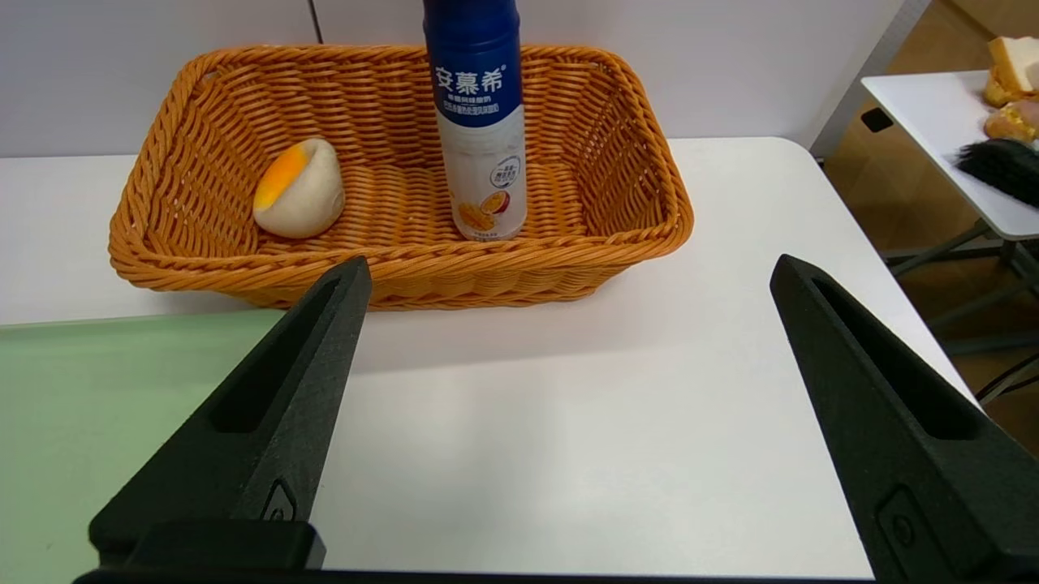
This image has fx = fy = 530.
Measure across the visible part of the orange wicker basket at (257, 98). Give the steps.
Physical size ≈ 29.9 cm
Opposite edges: (129, 176), (680, 179)
Apparent size = √((680 - 129)² + (179 - 176)²) = 551 px
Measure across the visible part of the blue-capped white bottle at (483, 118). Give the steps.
Physical size ≈ 4.7 cm
Opposite edges: (437, 121), (523, 117)
Apparent size = √((523 - 437)² + (121 - 117)²) = 86 px
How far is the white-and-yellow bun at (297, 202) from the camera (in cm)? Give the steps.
Physical size ≈ 6.3 cm
Opposite edges: (291, 146), (302, 237)
Apparent size = √((302 - 291)² + (237 - 146)²) = 92 px
Distance = focal length · physical size / apparent size = 530 · 6.3 / 92 = 36.3 cm
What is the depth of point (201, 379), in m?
0.311
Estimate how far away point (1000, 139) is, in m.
0.868
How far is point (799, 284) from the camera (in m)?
0.113
